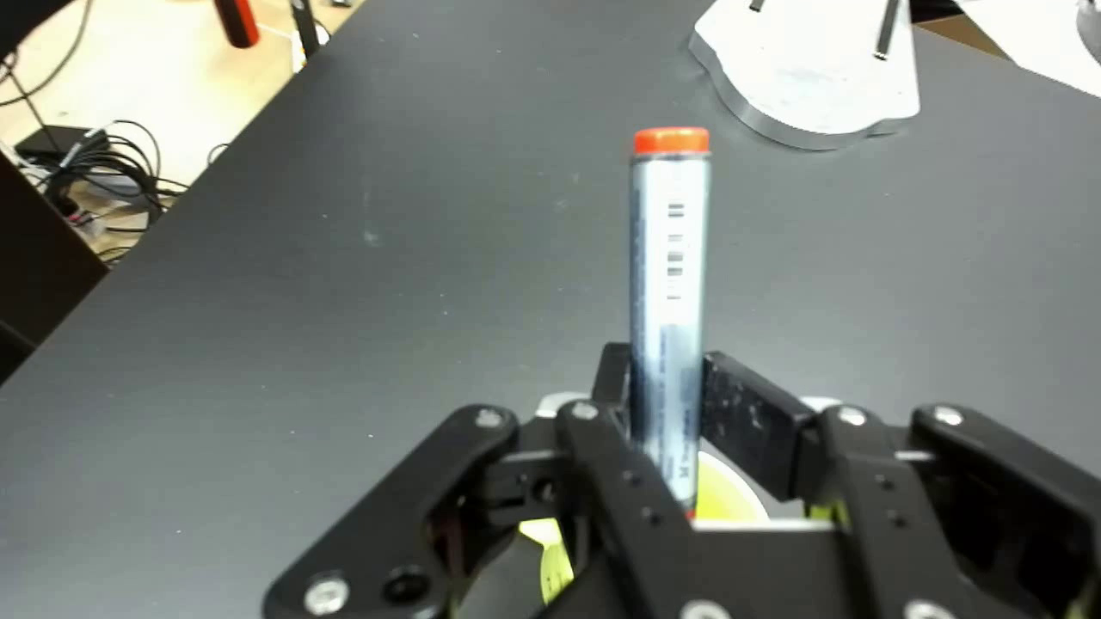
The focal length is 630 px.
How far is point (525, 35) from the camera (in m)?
0.511
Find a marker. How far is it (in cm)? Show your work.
Pixel: (671, 162)
Edge pixels: (630, 319), (701, 321)
Span in the image = √((701 − 630)² + (321 − 319)²) = 71 px
Physical span ≈ 1.7 cm
Distance = focal length × physical span ÷ span in the image = 630 × 1.7 ÷ 71 = 15.1 cm
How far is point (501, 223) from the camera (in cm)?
42.2
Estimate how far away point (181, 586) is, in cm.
29.9
